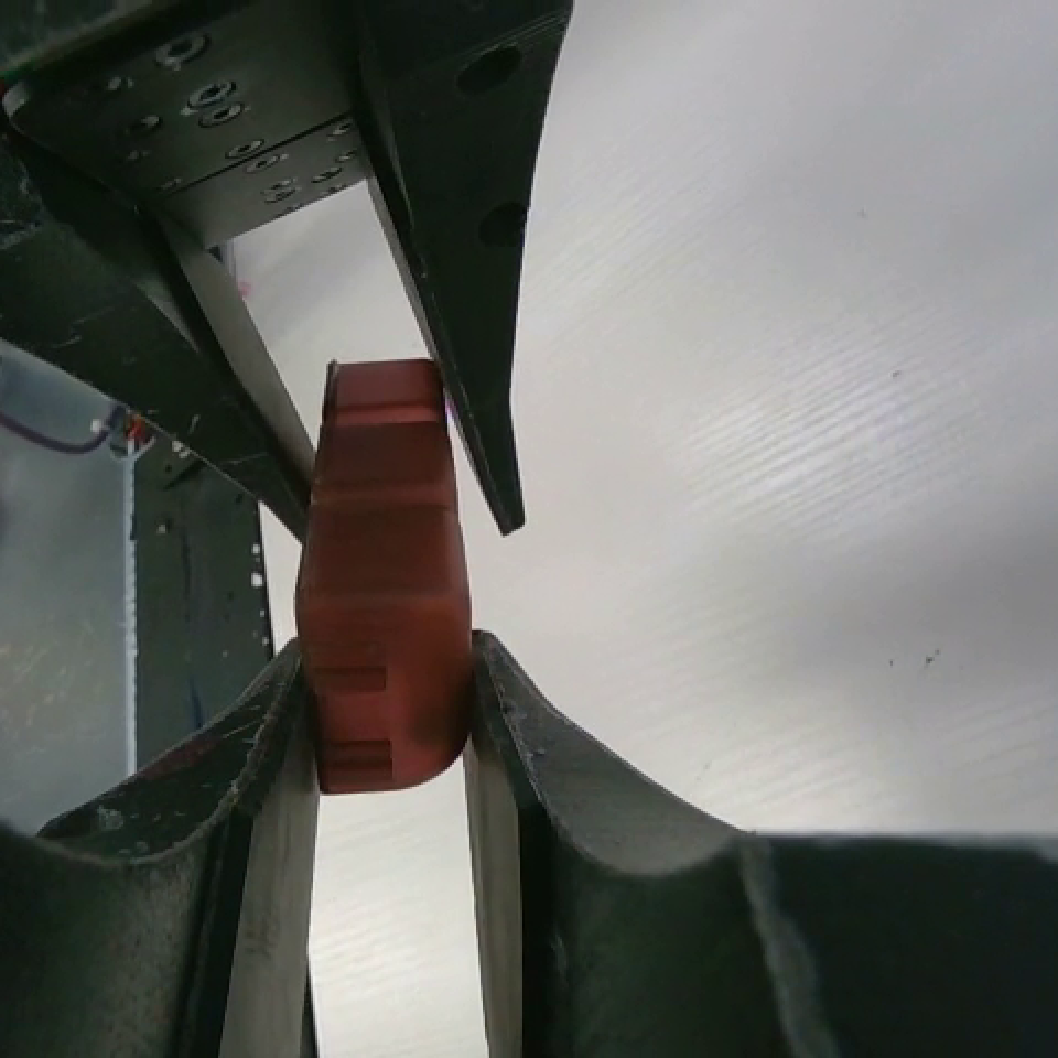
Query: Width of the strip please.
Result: About 0.9 inches
